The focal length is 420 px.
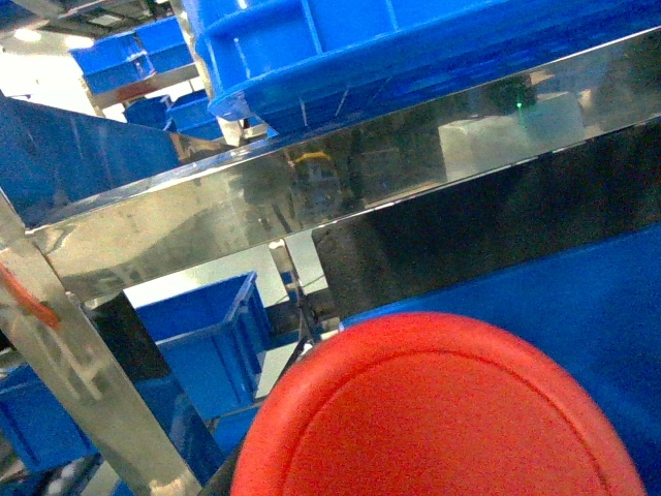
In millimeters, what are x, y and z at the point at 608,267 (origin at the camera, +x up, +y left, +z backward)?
(-14, -321, -492)

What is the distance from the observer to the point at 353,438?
0.294 ft

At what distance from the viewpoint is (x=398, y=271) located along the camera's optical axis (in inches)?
19.65

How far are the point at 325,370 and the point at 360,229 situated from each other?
39.7 centimetres

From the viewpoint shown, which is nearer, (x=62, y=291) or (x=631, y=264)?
(x=62, y=291)

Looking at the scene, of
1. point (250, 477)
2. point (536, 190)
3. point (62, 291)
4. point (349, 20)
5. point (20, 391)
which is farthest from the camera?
point (20, 391)

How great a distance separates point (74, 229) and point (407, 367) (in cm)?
14.2

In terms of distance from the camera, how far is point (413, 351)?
0.095 meters

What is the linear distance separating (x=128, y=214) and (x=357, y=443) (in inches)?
4.97

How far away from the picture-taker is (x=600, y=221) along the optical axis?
19.57 inches

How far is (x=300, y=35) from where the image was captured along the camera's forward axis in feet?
0.496

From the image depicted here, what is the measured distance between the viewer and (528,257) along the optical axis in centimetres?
50.3

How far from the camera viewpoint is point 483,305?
49.6cm

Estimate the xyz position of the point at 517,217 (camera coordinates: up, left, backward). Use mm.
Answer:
(45, -211, -490)

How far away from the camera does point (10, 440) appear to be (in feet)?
2.293

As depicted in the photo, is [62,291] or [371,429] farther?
[62,291]

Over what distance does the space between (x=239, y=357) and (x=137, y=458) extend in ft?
1.712

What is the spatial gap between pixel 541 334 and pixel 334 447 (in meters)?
0.495

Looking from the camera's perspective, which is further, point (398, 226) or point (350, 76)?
point (398, 226)

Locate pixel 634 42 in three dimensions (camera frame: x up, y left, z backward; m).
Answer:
(0.080, -0.111, -0.155)

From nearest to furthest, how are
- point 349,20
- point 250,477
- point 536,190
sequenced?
point 250,477, point 349,20, point 536,190

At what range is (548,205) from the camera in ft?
1.604
